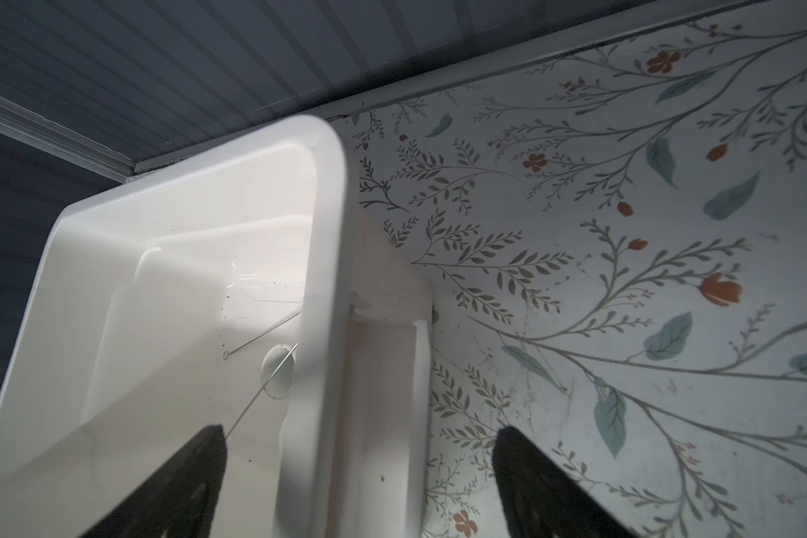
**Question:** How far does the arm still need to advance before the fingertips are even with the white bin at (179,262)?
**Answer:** ~25.2 centimetres

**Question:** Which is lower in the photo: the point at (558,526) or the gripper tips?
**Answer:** the point at (558,526)

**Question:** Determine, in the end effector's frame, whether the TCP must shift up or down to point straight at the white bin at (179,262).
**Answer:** down

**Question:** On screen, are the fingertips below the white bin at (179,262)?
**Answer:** yes

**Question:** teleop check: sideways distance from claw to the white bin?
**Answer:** left 19.8 centimetres

